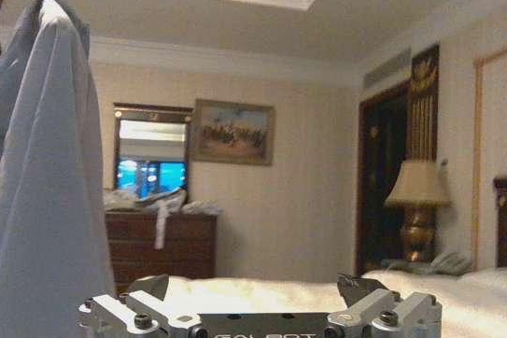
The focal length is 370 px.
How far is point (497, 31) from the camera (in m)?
2.346
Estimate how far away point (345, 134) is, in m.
4.011
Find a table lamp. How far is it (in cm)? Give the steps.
Position in the image: (417, 191)
Opposite edges: (403, 244), (431, 161)
Span in the image = √((431 - 403)² + (244 - 161)²) = 88 px
Real span ≈ 62.8 cm
Depth = focal length × real span / span in the image = 370 × 62.8 / 88 = 264.0 cm
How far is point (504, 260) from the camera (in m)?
2.155
